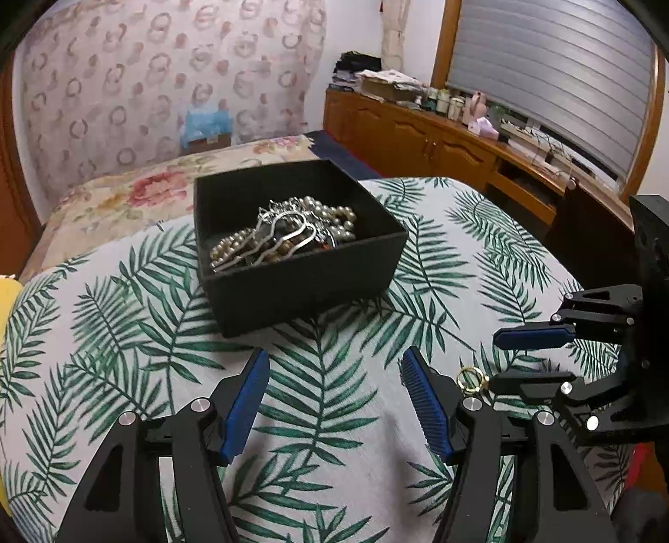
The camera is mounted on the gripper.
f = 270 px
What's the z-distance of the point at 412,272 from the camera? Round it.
Roughly 23 cm
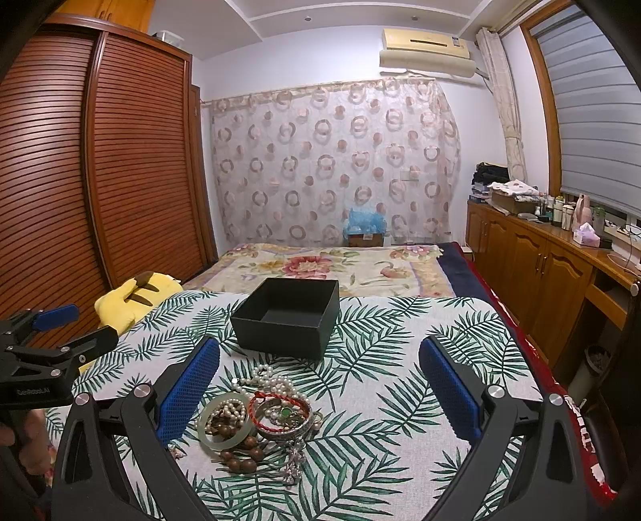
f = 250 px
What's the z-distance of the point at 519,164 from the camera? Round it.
Roughly 139 cm
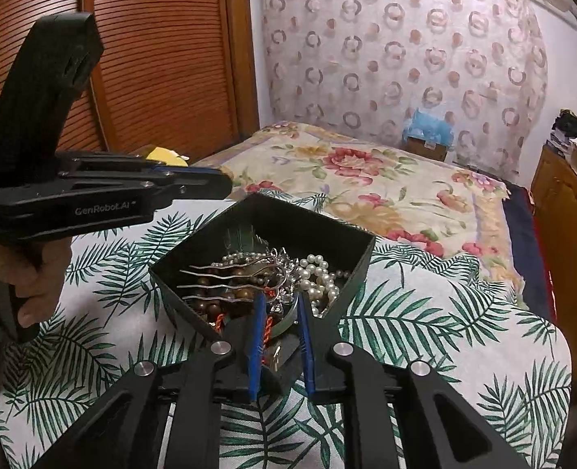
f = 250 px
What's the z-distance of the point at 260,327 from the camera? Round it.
Roughly 9 cm
